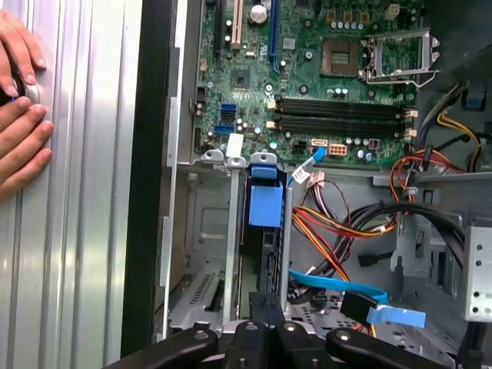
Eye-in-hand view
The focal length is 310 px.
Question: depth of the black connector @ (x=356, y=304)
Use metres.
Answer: It's roughly 0.16m from the lens.

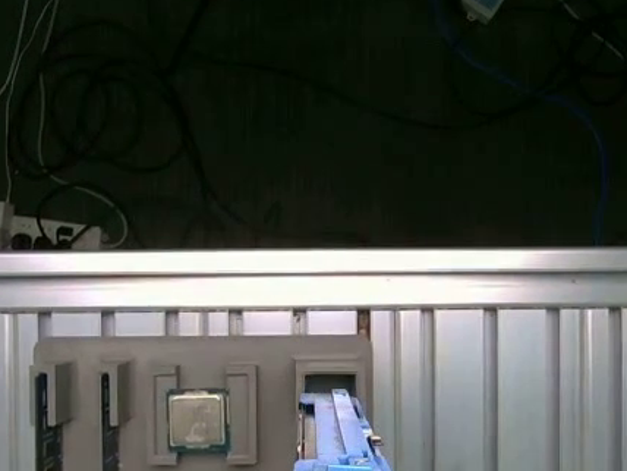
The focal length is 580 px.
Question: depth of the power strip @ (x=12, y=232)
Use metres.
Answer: It's roughly 1.18m from the lens.

